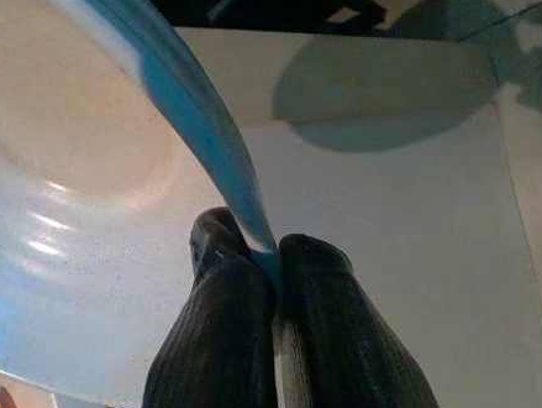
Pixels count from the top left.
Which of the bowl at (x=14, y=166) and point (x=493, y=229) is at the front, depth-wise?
Between the bowl at (x=14, y=166) and point (x=493, y=229), the one closer to the camera is the bowl at (x=14, y=166).
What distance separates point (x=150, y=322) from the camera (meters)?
In this image, the depth of point (x=150, y=322) is roughly 0.157 meters.
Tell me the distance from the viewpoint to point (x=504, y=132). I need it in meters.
From the look of it, point (x=504, y=132) is 0.840 meters from the camera.
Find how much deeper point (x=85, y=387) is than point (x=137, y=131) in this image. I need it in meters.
Point (x=85, y=387) is more remote from the camera than point (x=137, y=131) by 0.024 meters.
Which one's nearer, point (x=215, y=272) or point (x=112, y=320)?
Looking at point (x=215, y=272) and point (x=112, y=320), what sits nearer the lens is point (x=215, y=272).
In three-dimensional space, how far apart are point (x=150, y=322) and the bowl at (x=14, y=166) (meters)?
The distance from point (x=150, y=322) to the bowl at (x=14, y=166) is 0.067 meters.
